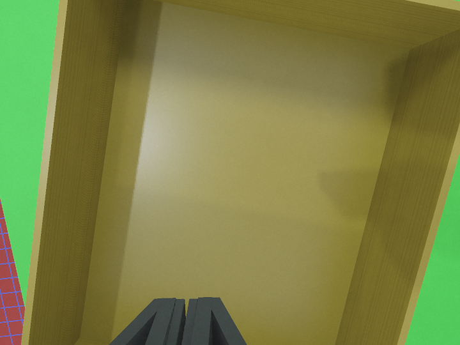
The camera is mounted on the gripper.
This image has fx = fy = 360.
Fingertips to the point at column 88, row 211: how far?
0.188 meters.

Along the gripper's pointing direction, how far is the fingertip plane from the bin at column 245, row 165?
0.179 meters.

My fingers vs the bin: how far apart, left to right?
0.023 meters right.

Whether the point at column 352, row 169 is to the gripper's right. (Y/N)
Y.

